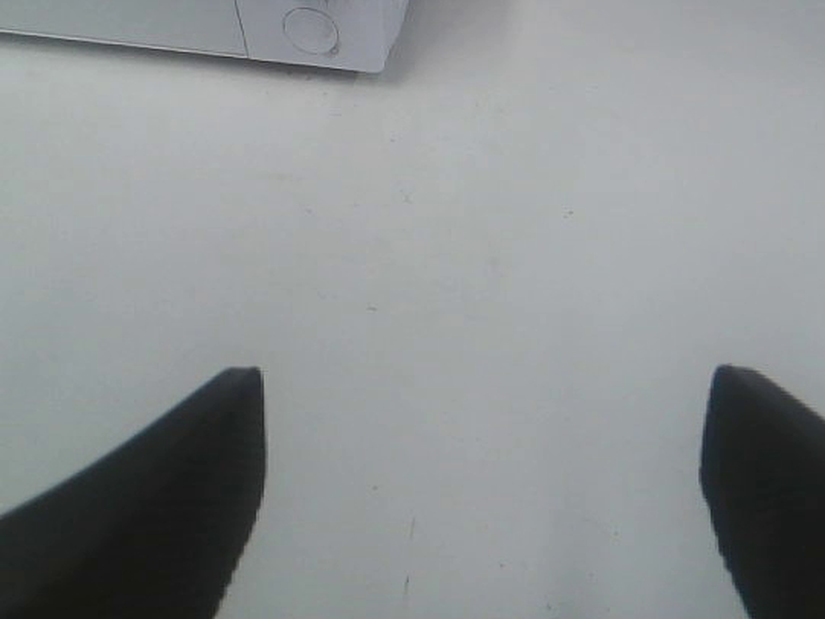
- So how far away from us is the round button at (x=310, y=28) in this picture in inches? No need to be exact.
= 19
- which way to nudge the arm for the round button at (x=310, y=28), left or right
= left
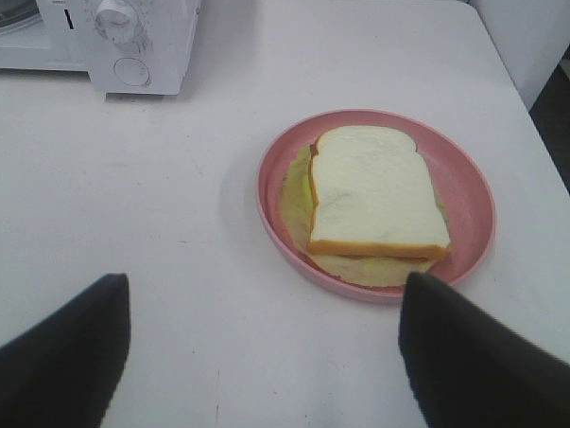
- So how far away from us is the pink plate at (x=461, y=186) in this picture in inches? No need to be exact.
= 18
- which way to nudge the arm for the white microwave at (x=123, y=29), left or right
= left
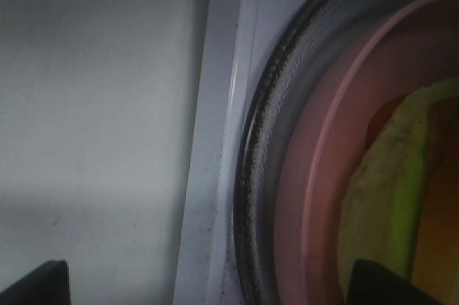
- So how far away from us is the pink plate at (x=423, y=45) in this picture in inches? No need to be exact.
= 8
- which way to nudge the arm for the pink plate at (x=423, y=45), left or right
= right
